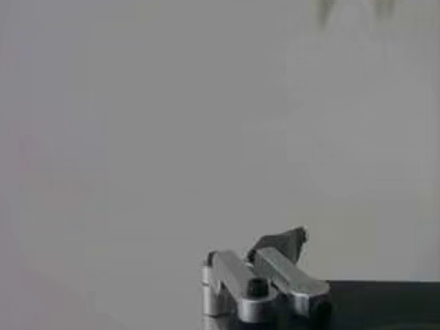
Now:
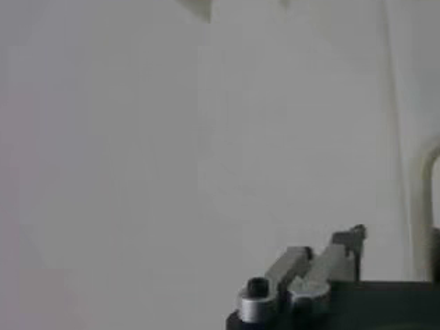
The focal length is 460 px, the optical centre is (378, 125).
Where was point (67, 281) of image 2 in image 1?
[172, 212]
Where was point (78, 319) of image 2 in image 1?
[178, 243]
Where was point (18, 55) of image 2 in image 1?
[145, 27]
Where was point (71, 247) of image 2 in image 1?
[177, 185]
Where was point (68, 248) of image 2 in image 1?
[174, 186]
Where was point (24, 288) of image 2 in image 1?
[139, 214]
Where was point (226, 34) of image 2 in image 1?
[311, 24]
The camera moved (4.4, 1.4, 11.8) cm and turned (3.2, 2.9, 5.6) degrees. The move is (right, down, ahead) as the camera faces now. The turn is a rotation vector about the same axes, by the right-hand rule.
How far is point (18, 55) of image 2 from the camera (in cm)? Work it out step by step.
Same point in image 1: (145, 27)
Lens distortion: too large to triangulate
Estimated depth ≈ 54.8 cm
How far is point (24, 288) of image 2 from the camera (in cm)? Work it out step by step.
Same point in image 1: (139, 214)
Lens distortion: too large to triangulate
Estimated depth ≈ 53.0 cm
